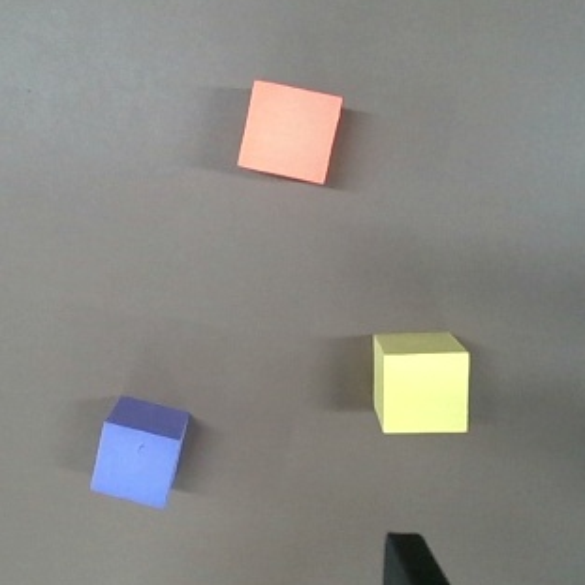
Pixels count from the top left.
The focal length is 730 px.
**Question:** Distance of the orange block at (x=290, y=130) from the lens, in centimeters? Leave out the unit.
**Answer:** 50.5

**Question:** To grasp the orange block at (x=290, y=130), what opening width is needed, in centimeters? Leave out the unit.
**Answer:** 6.0

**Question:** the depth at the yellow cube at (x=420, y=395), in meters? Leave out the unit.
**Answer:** 0.528

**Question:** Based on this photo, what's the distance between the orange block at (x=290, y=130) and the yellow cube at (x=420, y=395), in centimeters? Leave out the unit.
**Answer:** 21.1

